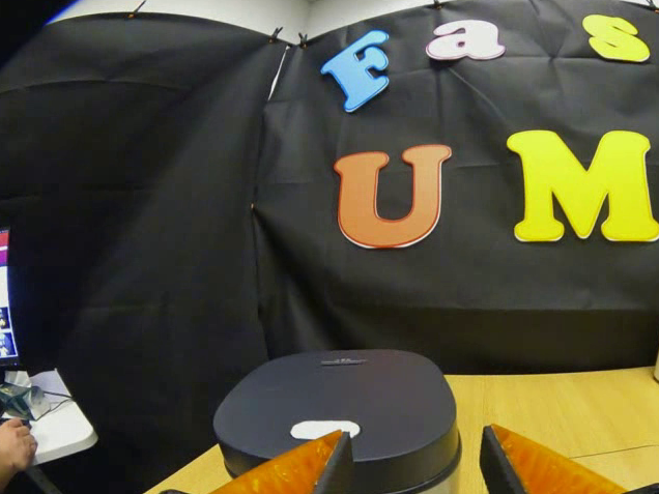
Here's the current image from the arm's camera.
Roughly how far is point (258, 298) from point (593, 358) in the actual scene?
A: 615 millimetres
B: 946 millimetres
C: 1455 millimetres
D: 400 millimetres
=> B
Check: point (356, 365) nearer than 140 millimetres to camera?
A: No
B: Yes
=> A
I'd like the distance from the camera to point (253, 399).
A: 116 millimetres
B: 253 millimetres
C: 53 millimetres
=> B
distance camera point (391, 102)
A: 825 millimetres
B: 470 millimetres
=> A
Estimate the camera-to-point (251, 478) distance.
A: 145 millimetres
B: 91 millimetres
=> B
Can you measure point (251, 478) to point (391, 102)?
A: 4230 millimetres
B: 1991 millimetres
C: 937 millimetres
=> C
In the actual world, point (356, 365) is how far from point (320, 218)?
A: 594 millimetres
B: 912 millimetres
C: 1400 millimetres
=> A
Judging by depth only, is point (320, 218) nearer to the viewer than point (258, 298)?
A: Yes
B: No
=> A
